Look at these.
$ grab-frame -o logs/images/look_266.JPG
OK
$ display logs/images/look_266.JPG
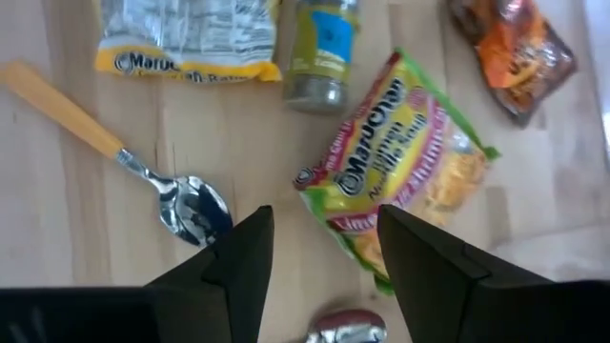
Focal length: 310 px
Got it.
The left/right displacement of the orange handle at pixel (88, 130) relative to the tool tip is 6.3 inches left.
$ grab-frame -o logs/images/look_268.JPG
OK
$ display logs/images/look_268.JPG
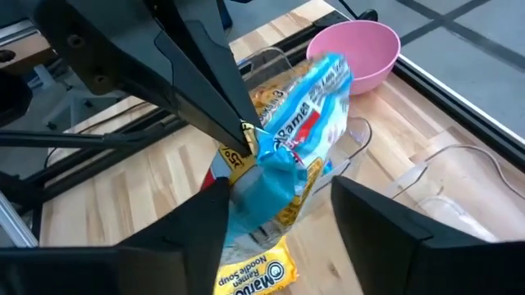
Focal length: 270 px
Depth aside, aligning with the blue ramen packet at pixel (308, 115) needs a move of 0.4 inches right and 1.1 inches up.
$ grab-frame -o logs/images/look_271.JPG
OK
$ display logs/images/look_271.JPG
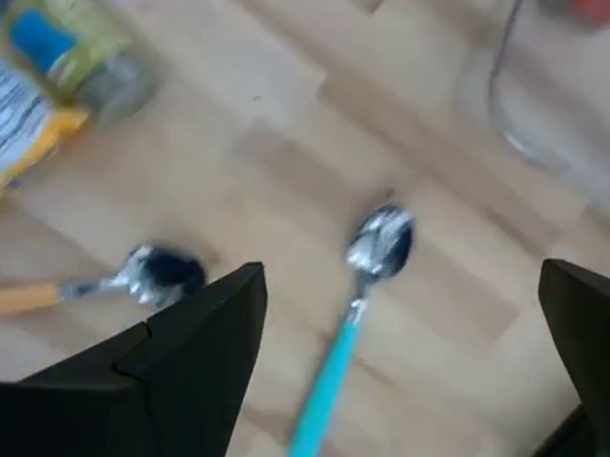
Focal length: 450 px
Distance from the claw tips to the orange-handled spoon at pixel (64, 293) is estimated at 10.6 inches.
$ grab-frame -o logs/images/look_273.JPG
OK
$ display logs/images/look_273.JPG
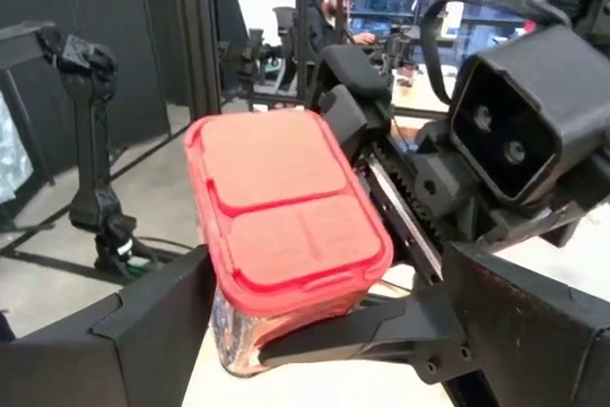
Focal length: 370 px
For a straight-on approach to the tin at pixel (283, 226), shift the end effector 0.6 inches left and 0.8 inches up.
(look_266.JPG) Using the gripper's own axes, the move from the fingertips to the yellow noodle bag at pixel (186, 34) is 3.3 inches left, 2.7 inches up and 4.5 inches forward.
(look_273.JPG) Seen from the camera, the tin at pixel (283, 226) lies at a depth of 3.4 inches.
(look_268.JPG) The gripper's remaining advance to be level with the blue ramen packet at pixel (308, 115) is 0.9 inches.
